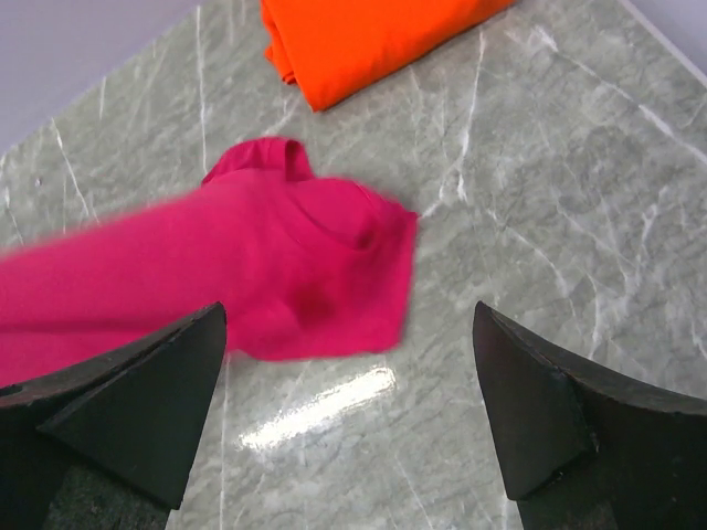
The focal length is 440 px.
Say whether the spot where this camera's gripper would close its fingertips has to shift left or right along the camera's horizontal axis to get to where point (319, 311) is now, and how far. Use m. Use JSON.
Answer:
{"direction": "left", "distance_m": 0.027}

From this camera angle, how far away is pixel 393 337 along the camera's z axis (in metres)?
0.330

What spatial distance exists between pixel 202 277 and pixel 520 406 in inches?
10.62

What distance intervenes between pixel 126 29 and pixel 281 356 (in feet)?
1.441

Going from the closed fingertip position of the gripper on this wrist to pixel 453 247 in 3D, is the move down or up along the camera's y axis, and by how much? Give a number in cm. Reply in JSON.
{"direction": "up", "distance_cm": 3.0}

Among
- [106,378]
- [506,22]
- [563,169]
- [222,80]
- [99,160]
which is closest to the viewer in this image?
[106,378]

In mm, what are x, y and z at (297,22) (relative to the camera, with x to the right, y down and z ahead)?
(-60, -221, 397)

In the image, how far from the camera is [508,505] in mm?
278

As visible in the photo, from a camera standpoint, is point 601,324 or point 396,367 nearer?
point 601,324

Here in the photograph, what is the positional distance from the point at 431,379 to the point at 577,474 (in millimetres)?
243

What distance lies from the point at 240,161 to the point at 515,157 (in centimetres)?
23.9

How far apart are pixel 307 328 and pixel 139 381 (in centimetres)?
24.8

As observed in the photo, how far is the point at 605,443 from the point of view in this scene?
67 millimetres

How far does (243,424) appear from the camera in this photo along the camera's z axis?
35.6cm

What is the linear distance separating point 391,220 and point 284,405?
0.171 metres

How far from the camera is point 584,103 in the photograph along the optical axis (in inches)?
12.92

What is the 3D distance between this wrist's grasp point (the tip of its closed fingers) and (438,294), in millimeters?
191

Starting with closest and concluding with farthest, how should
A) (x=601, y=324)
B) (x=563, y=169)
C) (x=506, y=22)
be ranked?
(x=601, y=324) < (x=563, y=169) < (x=506, y=22)

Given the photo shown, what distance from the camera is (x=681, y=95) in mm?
306

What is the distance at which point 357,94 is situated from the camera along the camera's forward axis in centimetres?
40.1

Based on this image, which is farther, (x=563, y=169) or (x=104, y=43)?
(x=104, y=43)

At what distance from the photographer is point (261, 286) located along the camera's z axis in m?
0.329

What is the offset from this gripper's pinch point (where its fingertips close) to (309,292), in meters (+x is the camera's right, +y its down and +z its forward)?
(-0.035, 0.004, 0.185)

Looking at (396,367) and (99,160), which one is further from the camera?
(99,160)

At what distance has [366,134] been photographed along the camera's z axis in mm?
387

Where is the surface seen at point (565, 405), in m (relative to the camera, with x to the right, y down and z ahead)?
(0.038, 0.027, 0.080)

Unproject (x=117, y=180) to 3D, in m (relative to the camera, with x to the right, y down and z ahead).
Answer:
(-0.274, -0.092, 0.482)
